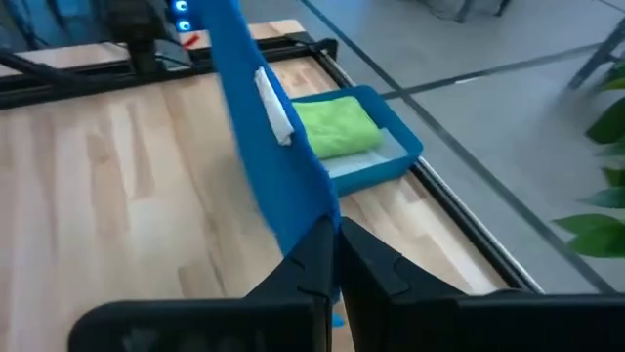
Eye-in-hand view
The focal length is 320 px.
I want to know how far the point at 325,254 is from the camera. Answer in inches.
About 3.0 in.

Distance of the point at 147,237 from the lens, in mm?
About 435 mm.

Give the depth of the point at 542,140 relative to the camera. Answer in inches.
About 78.5 in.

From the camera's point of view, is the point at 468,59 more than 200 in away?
Nope.

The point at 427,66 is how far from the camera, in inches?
About 95.9 in.

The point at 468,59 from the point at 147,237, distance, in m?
About 2.804 m.

